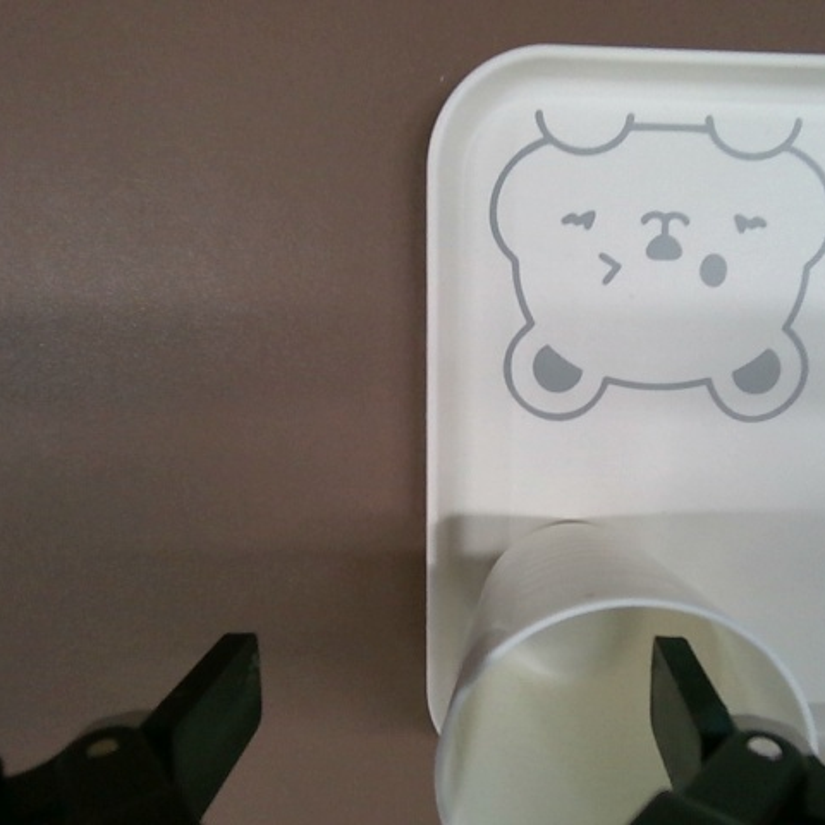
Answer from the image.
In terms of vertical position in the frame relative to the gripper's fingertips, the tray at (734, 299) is further up.
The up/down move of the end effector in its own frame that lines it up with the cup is 3.4 cm down.
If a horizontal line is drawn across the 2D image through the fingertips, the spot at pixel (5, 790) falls below it.
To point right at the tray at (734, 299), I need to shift 8.3 cm right and 9.5 cm up.
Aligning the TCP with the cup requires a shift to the right.
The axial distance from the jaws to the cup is 2.6 cm.
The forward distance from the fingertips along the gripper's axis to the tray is 4.7 cm.
